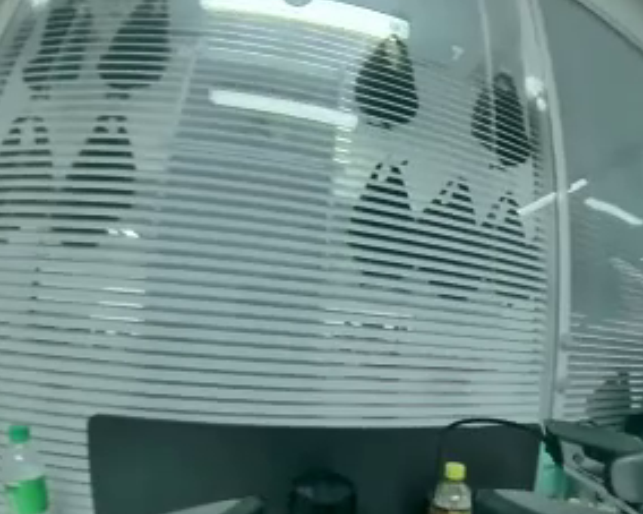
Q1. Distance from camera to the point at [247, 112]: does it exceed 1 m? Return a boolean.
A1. false

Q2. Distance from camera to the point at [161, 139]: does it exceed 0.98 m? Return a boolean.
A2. false

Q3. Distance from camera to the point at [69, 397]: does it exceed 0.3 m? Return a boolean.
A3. true

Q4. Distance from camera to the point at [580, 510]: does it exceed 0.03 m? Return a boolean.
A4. true

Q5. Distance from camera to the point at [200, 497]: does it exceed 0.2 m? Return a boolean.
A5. true

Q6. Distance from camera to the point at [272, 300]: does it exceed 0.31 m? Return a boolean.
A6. true

